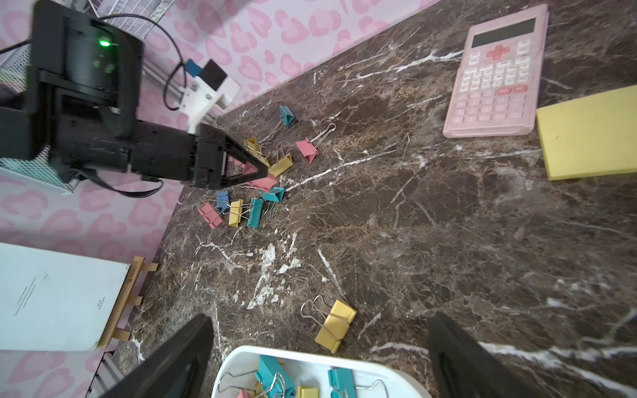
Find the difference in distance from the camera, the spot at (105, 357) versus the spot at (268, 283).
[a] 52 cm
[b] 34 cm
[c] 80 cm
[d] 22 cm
[d] 22 cm

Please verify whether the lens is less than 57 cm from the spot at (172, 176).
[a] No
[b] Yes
[b] Yes

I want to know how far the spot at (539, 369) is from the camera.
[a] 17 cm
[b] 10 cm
[a] 17 cm

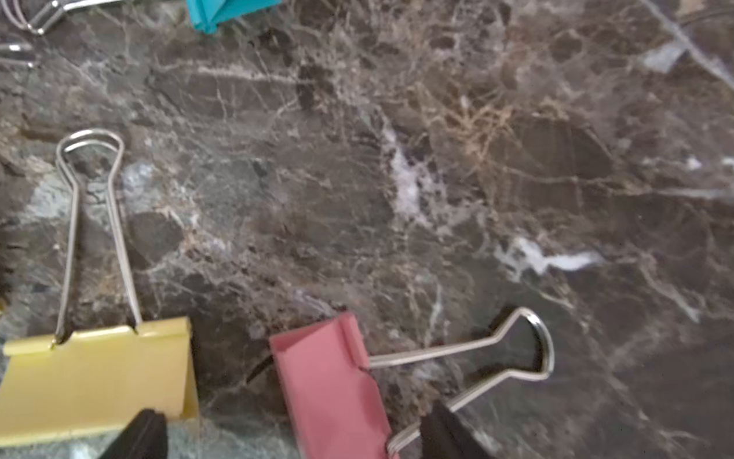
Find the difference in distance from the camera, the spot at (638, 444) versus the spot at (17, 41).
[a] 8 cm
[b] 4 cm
[b] 4 cm

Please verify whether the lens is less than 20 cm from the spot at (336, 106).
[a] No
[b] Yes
[b] Yes

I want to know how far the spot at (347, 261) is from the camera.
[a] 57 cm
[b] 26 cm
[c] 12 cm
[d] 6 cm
[c] 12 cm

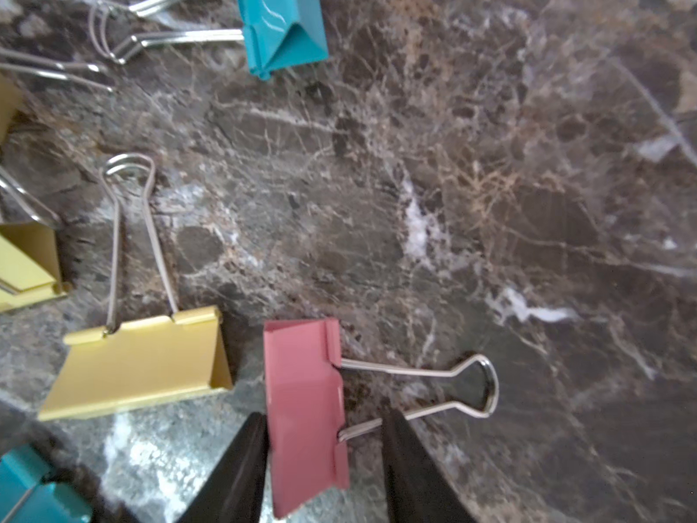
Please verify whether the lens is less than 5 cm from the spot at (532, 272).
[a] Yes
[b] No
[b] No

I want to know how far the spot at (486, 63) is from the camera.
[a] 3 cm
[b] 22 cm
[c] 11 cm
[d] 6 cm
[c] 11 cm

